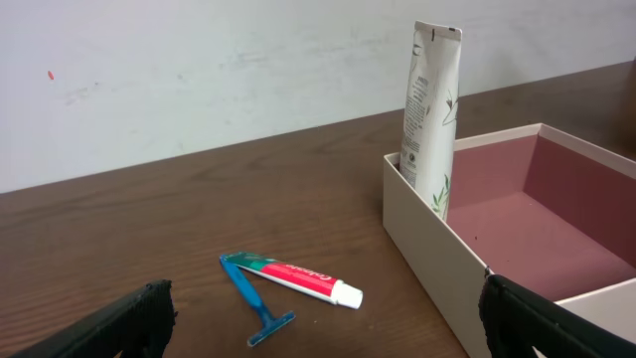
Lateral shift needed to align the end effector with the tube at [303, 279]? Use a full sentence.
Laterally, the tube at [303, 279] lies away from the gripper tips by 1.5 cm to the left.
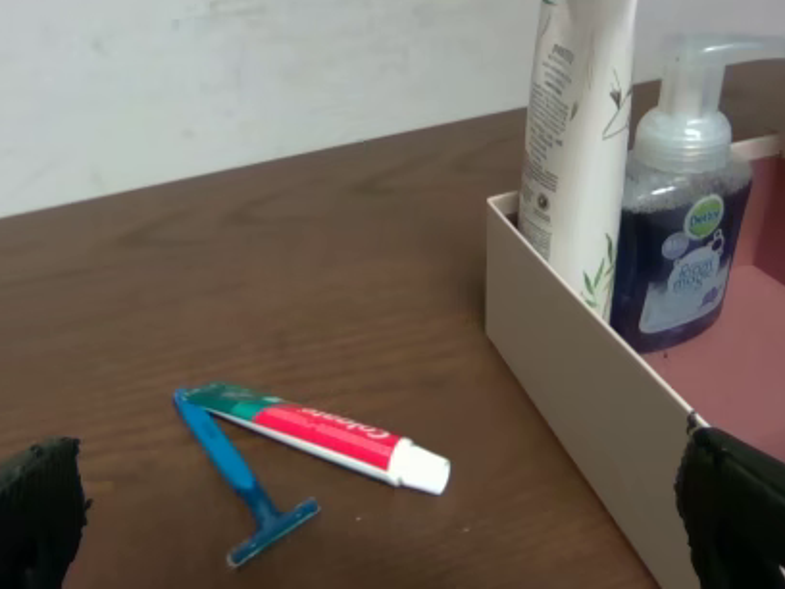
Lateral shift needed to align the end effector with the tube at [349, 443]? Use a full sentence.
Laterally, the tube at [349, 443] lies away from the gripper tips by 0.9 cm to the left.
